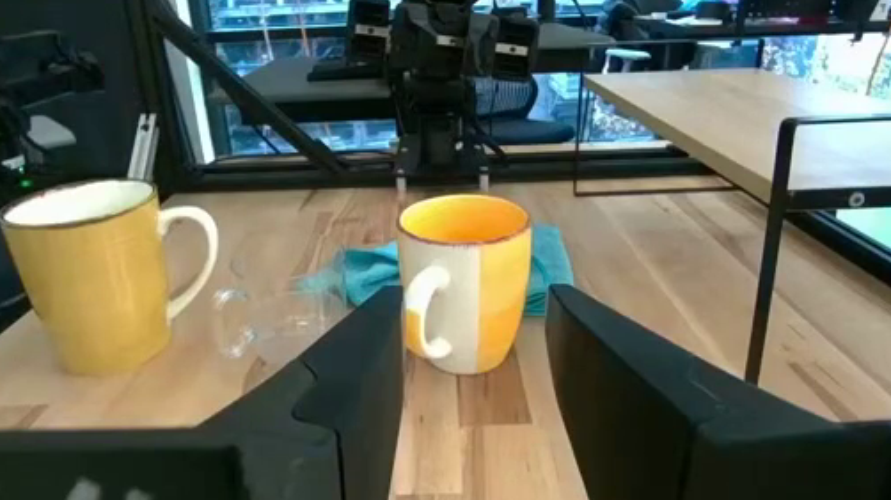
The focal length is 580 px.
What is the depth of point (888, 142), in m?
0.332
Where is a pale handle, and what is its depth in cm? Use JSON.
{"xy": [174, 215], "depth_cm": 40.4}
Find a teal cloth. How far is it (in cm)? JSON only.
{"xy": [368, 265], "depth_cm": 52.1}
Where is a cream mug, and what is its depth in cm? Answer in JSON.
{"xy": [84, 227], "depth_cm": 35.4}
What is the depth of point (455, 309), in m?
0.353
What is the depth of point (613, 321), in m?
0.087
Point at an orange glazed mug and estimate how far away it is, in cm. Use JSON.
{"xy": [455, 252], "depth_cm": 33.8}
